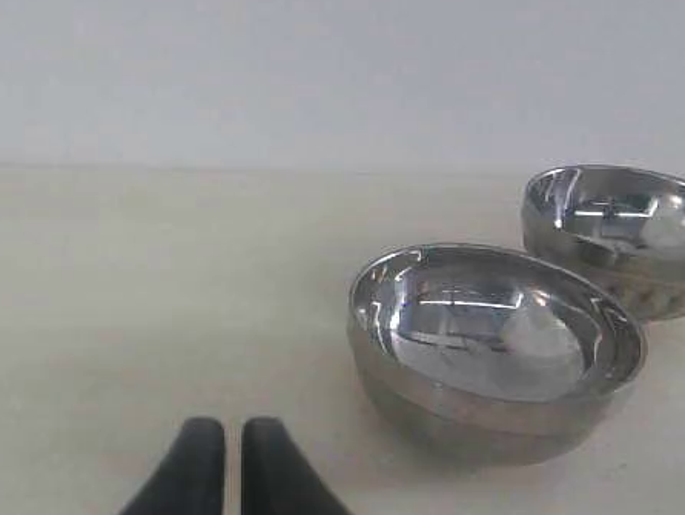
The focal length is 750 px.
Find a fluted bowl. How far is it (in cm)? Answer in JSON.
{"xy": [632, 234], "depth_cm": 50.0}
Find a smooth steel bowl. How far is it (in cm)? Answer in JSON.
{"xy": [496, 349], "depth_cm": 39.2}
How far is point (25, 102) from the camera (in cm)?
65.5
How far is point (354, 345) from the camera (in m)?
0.372
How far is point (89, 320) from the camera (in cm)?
48.1
